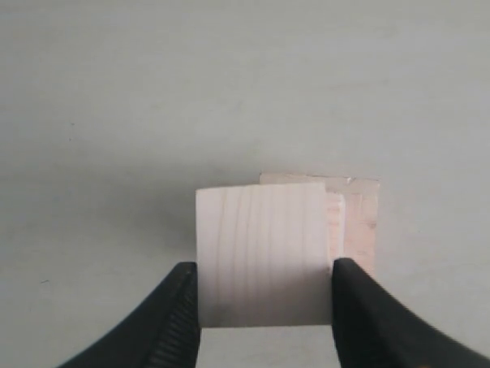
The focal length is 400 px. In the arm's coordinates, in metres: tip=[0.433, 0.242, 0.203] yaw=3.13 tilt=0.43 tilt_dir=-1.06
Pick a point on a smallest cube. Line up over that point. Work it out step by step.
Smallest cube: pixel (260, 235)
Spot straight below the gripper: (263, 291)
Error right in the picture ≈ 0.000 m
Error up in the picture ≈ 0.017 m
Picture right, in the arm's axes = (cos(yaw), sin(yaw)) = (cos(3.13), sin(3.13)) = (-1.000, 0.012)
Picture up, in the arm's axes = (-sin(yaw), cos(yaw)) = (-0.012, -1.000)
Move = error right × picture right + error up × picture up = 0.000 × (-1.000, 0.012) + 0.017 × (-0.012, -1.000) = (0.000, -0.017) m
Target = tip + move = (0.433, 0.242) + (0.000, -0.017) = (0.433, 0.225) m
Distance to move = √(0.000² + (-0.017)²) = 0.017 m
Lined up already (within 0.02 m)? 0.017 < 0.02, so yes
